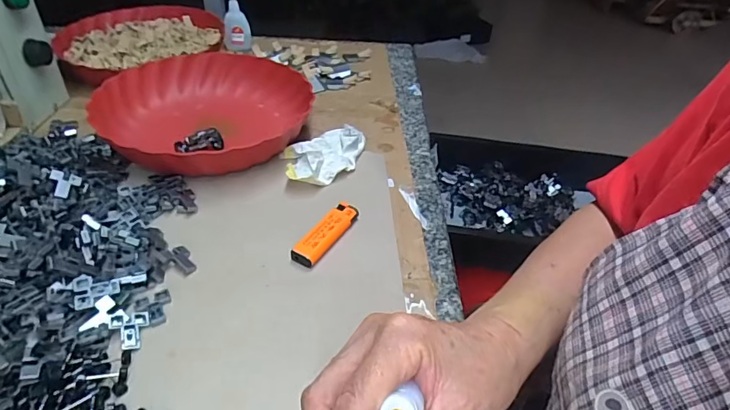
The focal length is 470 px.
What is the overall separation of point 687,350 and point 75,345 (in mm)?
369

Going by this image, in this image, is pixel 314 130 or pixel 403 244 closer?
pixel 403 244

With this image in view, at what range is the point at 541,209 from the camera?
32.41 inches

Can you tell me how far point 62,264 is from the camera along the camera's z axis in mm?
377

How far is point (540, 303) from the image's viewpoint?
11.58 inches

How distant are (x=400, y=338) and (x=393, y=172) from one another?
0.325 m

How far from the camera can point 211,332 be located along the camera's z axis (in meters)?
0.361

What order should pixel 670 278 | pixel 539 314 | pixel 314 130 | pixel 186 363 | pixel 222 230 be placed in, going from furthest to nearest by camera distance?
pixel 314 130
pixel 222 230
pixel 186 363
pixel 539 314
pixel 670 278

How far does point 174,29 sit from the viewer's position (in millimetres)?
772

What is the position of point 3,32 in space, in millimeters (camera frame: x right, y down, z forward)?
(-398, -190, 514)

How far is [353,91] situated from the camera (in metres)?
0.703

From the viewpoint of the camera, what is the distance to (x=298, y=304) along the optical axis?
386mm

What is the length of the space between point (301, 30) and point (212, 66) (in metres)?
1.780

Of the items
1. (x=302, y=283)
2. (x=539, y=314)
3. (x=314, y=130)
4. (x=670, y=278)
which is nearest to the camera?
(x=670, y=278)

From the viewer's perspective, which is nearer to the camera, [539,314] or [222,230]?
[539,314]

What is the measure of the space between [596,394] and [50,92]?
2.212ft

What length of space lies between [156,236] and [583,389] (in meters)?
0.360

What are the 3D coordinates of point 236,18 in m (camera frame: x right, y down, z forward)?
(-0.215, -0.311, 0.779)

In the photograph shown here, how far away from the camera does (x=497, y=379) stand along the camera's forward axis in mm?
237

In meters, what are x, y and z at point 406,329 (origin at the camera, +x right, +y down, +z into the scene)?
(0.020, 0.061, 0.227)

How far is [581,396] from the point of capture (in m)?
0.227

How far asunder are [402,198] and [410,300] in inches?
5.28

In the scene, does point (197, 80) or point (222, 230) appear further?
point (197, 80)
